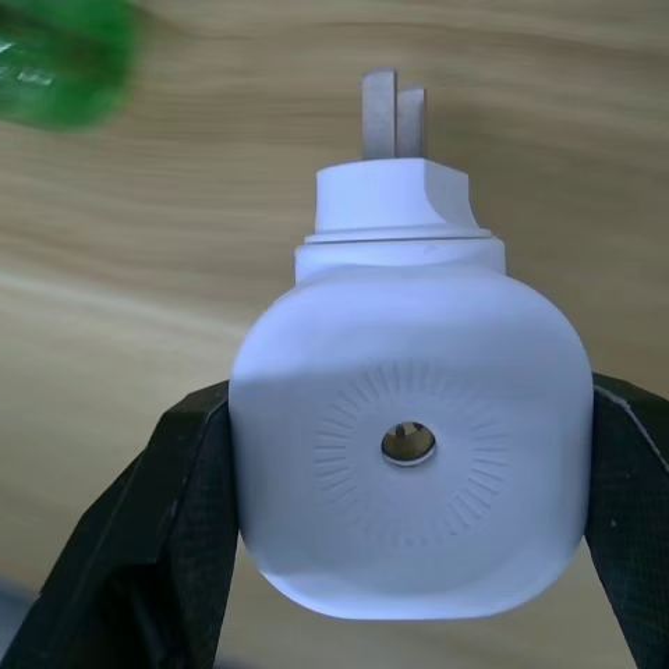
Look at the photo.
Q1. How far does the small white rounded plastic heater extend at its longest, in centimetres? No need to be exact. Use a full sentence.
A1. End to end, the small white rounded plastic heater spans about 9 cm.

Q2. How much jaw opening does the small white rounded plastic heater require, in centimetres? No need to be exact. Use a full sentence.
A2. The physical width of the small white rounded plastic heater comes out to 5 cm.

